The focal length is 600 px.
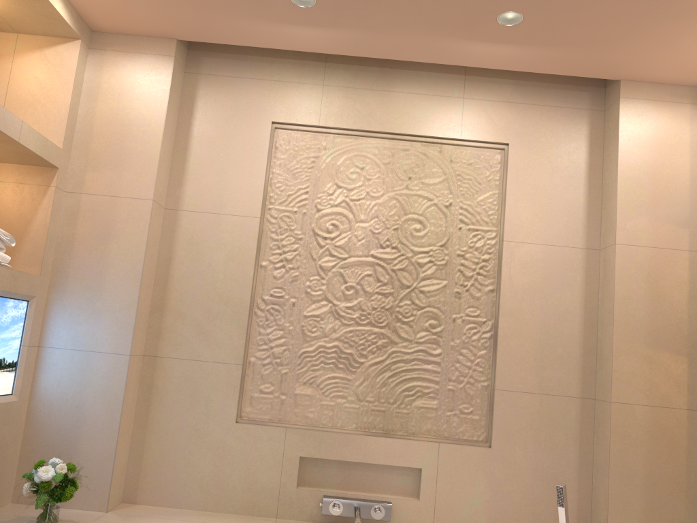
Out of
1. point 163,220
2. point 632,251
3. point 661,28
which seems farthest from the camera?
point 163,220

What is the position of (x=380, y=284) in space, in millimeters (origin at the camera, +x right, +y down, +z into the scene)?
(138, 100, 2636)

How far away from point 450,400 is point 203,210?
1344 millimetres

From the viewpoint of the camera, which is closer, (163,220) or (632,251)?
(632,251)

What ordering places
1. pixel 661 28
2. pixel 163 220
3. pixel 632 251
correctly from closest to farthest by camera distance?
pixel 661 28 → pixel 632 251 → pixel 163 220

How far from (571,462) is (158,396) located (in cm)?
174

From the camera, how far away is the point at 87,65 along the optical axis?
8.51 feet

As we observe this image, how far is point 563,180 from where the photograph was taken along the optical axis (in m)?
2.68

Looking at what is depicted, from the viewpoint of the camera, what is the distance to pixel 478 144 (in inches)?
107

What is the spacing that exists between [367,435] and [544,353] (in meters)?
0.83

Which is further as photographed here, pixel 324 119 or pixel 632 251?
pixel 324 119

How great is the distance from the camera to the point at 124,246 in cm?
248

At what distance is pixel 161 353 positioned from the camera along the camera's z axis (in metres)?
2.56

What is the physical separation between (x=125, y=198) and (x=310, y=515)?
59.5 inches

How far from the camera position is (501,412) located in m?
2.53

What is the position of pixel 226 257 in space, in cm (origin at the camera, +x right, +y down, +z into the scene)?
(-53, -2, 262)

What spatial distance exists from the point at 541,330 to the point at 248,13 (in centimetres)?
177

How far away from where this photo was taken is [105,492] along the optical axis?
7.64ft

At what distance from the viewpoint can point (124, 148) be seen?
2.54 meters

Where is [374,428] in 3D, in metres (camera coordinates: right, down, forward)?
(0.11, 0.70, 2.54)

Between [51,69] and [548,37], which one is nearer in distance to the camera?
[548,37]

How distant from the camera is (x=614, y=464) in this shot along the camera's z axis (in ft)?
7.72

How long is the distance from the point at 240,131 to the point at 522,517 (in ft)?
6.68
